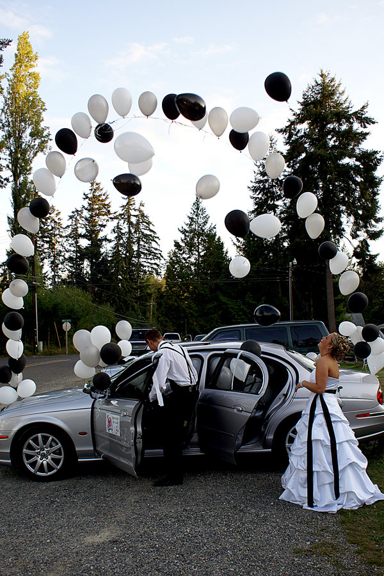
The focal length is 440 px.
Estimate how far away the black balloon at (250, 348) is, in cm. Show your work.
Edge pixels: (241, 344), (261, 351)
Actual span ≈ 25.8 cm
Apparent span = √((261 − 241)² + (351 − 344)²) = 21 px
Depth = focal length × actual span / apparent span = 440 × 25.8 / 21 = 540.6 cm
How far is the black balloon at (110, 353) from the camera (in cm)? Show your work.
Edge pixels: (110, 342), (110, 365)
Actual span ≈ 31.5 cm
Apparent span = 365 − 342 = 23 px
Depth = focal length × actual span / apparent span = 440 × 31.5 / 23 = 602.6 cm
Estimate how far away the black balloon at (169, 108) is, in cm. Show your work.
Edge pixels: (168, 94), (173, 120)
Actual span ≈ 41.9 cm
Apparent span = √((173 − 168)² + (120 − 94)²) = 26 px
Depth = focal length × actual span / apparent span = 440 × 41.9 / 26 = 709.1 cm
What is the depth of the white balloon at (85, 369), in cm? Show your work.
Edge pixels: (74, 365), (93, 376)
Actual span ≈ 32.1 cm
Apparent span = √((93 − 74)² + (376 − 365)²) = 22 px
Depth = focal length × actual span / apparent span = 440 × 32.1 / 22 = 642.0 cm
